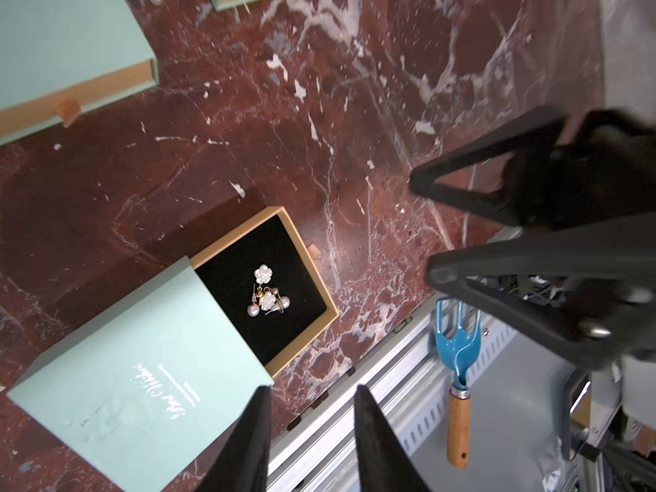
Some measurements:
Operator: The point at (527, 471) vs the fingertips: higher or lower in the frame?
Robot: Lower.
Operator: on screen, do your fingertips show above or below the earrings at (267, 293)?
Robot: Below.
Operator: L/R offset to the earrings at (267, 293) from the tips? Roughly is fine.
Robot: 0.03 m left.
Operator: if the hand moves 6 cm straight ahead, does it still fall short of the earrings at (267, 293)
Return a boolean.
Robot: True
